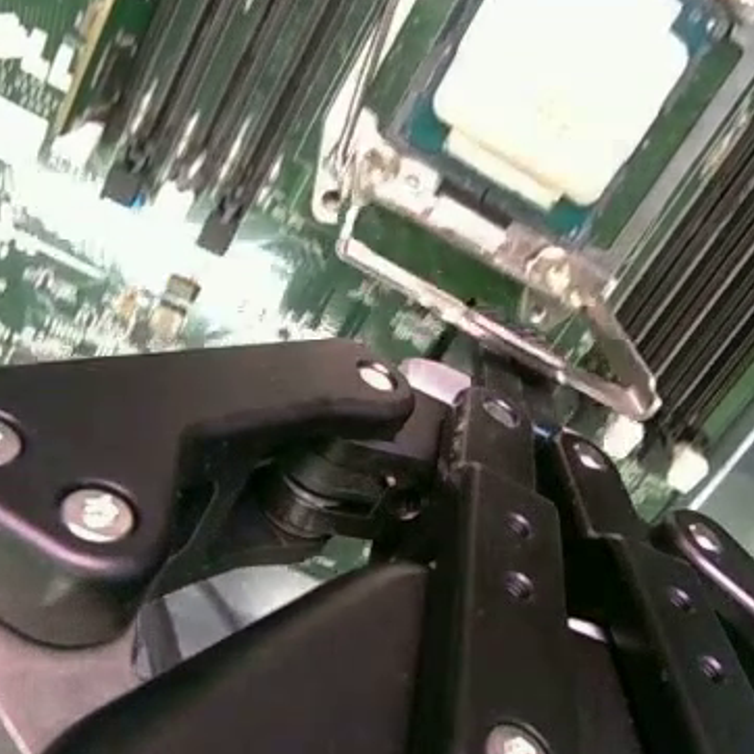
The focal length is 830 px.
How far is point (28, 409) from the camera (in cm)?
7.8
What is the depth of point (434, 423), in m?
0.128
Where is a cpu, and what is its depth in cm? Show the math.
Location: (561, 63)
Opposite edges: (478, 16), (649, 124)
Apparent size = √((649 − 478)² + (124 − 16)²) = 202 px
Actual size ≈ 4.3 cm
Depth = focal length × actual size / apparent size = 830 × 4.3 / 202 = 17.7 cm
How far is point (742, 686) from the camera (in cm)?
8.7
